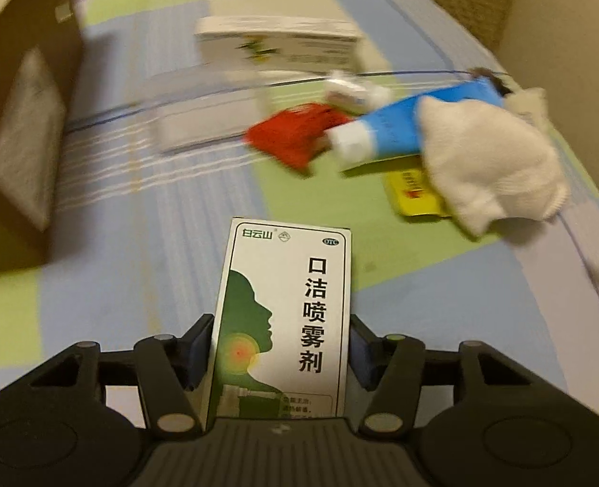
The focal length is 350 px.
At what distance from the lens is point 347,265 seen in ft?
0.479

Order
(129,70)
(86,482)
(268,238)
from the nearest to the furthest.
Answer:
(86,482) < (268,238) < (129,70)

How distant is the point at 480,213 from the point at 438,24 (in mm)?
295

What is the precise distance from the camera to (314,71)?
264 millimetres

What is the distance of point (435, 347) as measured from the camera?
17.4 cm

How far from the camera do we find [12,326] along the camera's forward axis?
0.494ft

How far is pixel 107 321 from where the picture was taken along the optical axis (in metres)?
0.163

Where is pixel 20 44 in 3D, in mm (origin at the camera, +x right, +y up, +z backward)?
(-163, 116, -134)

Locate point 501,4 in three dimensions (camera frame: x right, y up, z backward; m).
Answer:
(0.516, 0.585, -0.624)

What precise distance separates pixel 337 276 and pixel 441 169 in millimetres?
96

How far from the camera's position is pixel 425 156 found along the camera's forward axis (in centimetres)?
19.4

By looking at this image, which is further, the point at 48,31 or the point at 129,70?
the point at 129,70

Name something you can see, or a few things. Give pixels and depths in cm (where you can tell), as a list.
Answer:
- white knitted cloth (490, 162): 17.1 cm
- clear plastic case (205, 124)
- white cap (352, 144): 19.9 cm
- green-and-white cardboard medicine box (283, 315): 13.4 cm
- yellow flat packet (414, 191): 20.7 cm
- red crumpled pouch (295, 136): 20.5 cm

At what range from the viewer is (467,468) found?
46 mm

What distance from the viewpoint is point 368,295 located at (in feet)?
0.607

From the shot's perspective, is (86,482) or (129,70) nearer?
(86,482)

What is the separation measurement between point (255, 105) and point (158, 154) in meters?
0.080

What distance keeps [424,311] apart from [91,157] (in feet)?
0.769
